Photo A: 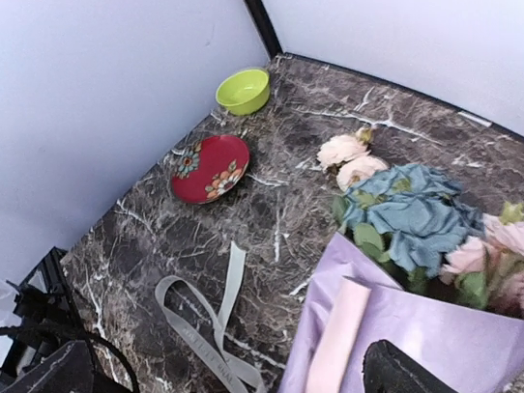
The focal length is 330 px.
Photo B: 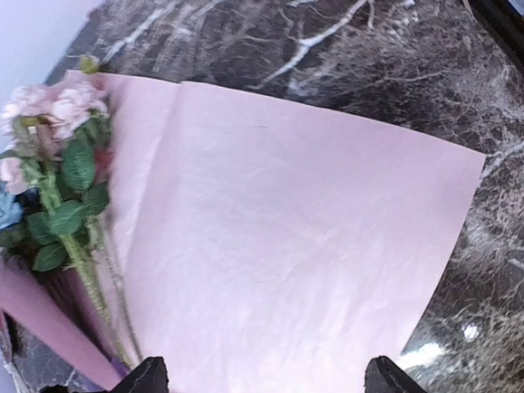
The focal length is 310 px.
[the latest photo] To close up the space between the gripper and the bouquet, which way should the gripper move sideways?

left

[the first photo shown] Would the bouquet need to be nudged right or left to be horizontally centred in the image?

left

